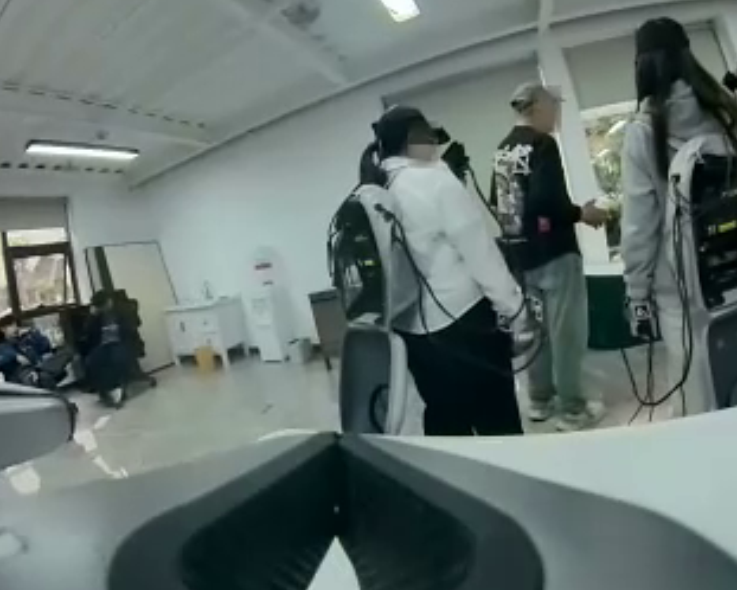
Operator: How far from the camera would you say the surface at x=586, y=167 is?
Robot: Approximately 2.74 m.
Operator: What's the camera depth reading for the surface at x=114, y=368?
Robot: Approximately 3.15 m.
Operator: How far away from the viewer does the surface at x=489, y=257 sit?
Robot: Approximately 0.97 m.
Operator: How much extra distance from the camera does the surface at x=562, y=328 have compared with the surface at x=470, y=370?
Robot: Approximately 0.46 m.
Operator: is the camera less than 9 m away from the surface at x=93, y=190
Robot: Yes.
